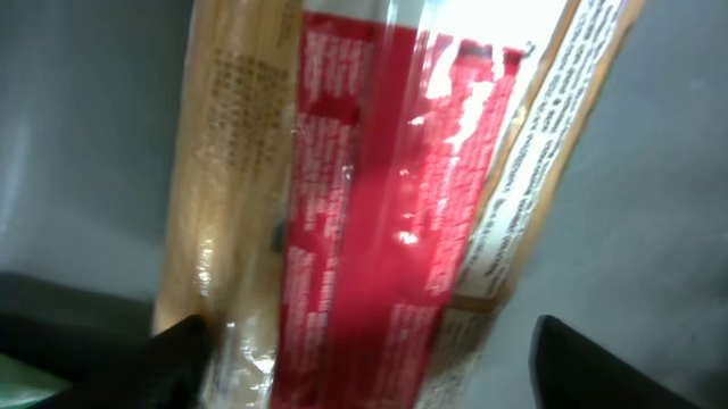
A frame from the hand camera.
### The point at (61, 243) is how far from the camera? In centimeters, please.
about 10.4 centimeters

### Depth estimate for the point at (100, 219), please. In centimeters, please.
about 10.2 centimeters

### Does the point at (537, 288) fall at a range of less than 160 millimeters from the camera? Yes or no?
yes

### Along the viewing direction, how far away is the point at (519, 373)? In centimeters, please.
about 12.4 centimeters

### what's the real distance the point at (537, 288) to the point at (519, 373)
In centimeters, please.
about 3.3 centimeters

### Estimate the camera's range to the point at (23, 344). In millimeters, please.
about 114 millimeters

